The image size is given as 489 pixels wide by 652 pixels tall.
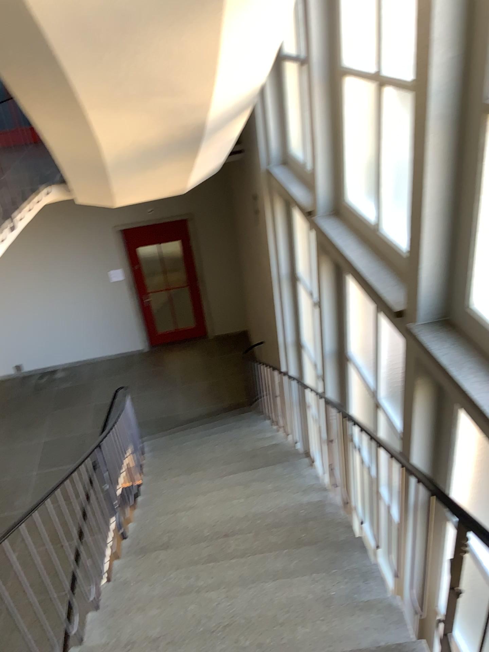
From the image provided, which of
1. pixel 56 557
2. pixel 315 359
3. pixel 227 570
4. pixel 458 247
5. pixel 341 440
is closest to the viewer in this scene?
pixel 458 247

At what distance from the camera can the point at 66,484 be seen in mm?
2883

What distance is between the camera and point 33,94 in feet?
10.1

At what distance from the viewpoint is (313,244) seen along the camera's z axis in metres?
4.35

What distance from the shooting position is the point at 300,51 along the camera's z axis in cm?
365

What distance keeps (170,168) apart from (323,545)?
10.7ft

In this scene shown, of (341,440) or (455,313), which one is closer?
(455,313)

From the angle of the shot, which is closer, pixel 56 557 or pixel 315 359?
pixel 56 557

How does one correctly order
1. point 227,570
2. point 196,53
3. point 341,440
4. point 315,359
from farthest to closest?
point 315,359 > point 341,440 > point 227,570 > point 196,53

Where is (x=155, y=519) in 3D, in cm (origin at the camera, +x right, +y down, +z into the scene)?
(-67, 153, 412)

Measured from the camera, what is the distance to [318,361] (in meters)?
4.71

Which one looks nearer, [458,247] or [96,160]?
[458,247]

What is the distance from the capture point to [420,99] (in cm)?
212

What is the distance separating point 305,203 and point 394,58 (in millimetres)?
1884

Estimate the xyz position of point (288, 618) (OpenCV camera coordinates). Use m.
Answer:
(0.22, 1.46, 2.62)

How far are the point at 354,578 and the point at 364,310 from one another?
6.12ft

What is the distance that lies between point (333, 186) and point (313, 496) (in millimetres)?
2332

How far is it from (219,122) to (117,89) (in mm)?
1189

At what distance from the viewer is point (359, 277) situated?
10.5 ft

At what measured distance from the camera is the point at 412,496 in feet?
9.16

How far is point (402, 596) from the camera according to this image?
2.57m

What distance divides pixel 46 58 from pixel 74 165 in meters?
1.78

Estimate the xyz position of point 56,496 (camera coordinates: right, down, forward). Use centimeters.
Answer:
(-94, 89, 271)
